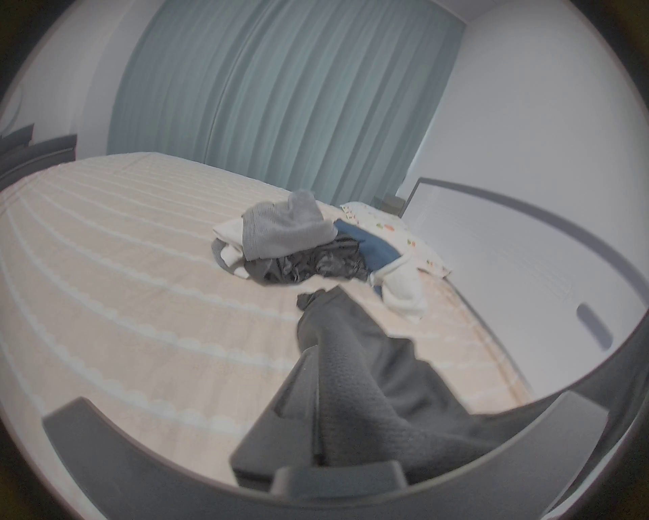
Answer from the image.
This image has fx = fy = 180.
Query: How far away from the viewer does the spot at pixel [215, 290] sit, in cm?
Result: 23.3
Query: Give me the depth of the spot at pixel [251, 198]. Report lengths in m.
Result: 0.670
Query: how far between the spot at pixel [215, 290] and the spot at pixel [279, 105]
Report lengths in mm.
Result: 1524
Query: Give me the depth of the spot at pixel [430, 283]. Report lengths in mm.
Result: 630
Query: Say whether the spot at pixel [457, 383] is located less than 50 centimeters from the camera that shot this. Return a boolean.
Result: True
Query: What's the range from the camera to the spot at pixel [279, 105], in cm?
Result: 107.9
